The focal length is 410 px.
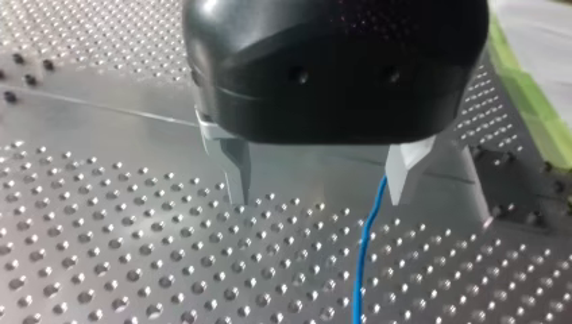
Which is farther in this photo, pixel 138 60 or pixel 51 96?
pixel 138 60

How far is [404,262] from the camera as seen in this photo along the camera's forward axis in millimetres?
291

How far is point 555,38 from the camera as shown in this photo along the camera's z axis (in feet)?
2.355

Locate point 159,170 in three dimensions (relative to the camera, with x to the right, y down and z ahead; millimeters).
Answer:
(-102, -3, 320)

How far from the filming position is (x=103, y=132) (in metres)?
0.343

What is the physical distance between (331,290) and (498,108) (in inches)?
13.46

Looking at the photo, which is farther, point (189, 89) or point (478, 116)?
point (478, 116)

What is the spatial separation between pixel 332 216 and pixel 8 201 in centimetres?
22.6

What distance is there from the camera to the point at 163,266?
259 mm

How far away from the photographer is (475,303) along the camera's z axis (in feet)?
0.902

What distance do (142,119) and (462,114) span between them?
33.6cm

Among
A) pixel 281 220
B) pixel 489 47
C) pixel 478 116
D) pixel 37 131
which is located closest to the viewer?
pixel 281 220

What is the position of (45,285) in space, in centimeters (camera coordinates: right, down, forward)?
(-14.2, 6.4, 23.8)

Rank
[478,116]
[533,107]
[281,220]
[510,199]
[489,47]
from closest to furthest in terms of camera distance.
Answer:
[281,220]
[510,199]
[478,116]
[533,107]
[489,47]

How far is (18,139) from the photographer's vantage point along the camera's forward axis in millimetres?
321

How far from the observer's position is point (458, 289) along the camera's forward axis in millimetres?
281

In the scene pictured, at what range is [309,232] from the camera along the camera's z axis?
11.71 inches

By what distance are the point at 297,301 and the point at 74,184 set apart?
180mm

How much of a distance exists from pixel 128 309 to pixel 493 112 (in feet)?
1.403

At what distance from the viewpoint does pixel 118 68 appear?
420mm

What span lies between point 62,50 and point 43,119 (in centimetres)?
12.0

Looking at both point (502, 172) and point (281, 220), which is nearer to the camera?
point (281, 220)

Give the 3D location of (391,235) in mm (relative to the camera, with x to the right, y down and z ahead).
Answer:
(76, 46, 308)
